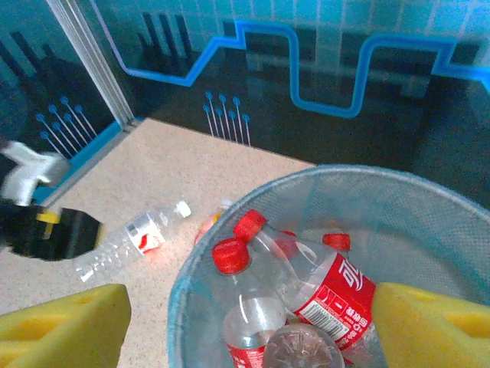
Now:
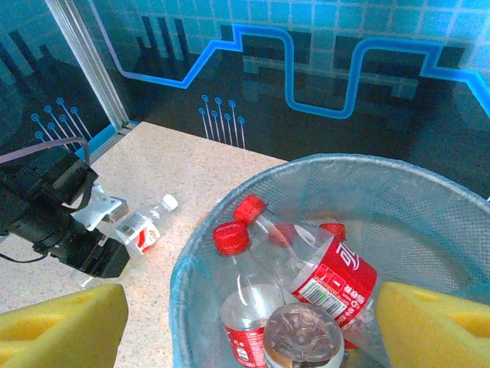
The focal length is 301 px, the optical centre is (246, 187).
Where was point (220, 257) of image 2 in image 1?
[220, 276]
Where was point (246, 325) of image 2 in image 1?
[247, 343]
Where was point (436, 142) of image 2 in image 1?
[448, 142]
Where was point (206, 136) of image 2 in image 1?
[211, 134]
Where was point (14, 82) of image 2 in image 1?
[17, 82]
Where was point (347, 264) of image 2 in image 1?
[350, 284]
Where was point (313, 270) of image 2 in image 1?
[314, 291]
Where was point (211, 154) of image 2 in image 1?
[216, 152]
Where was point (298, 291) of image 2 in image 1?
[299, 312]
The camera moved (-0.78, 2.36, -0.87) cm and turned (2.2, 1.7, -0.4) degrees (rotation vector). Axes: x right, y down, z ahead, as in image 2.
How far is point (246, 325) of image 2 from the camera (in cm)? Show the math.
Match in image 1: (247, 343)
Lens distortion: small
Corrected for the turn = (247, 343) rotated by (-2.2, -1.7, 0.4) degrees = (237, 358)
Shift in y = 358 − 325 = 33 px
Pixels from centre = 358 − 187 = 171 px
Depth = (focal length × move down − pixels from centre × move ahead) / shift = (301 × 2.36 − 171 × (-0.87)) / 33 = (710.36 − (-148.77)) / 33 = 859.13 / 33 = 26.0 cm
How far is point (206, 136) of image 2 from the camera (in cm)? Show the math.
Match in image 1: (211, 134)
Lens distortion: small
Corrected for the turn = (211, 134) rotated by (-2.2, -1.7, 0.4) degrees = (202, 145)
Shift in y = 145 − 136 = 9 px, too small to triangulate
Estimated depth ≈ 79.1 cm
